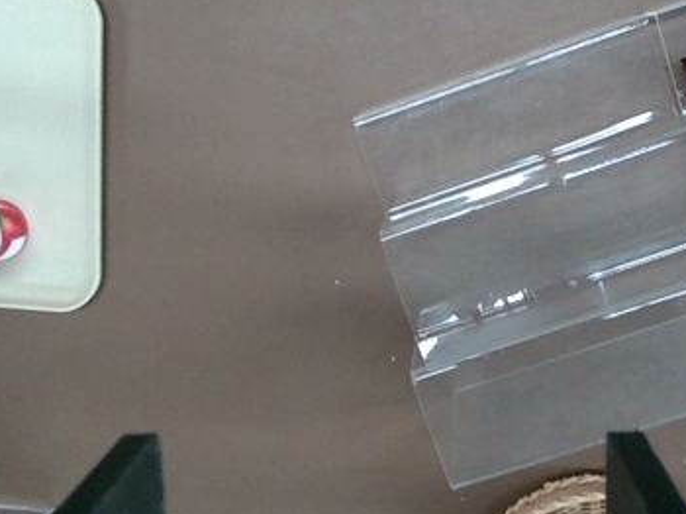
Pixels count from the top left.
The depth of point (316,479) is 0.666 m.
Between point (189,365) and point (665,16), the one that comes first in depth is point (665,16).
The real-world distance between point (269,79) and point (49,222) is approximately 0.210 m.
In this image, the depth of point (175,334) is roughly 0.654 m.
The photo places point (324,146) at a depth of 0.594 m.
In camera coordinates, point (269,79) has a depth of 0.590 m.
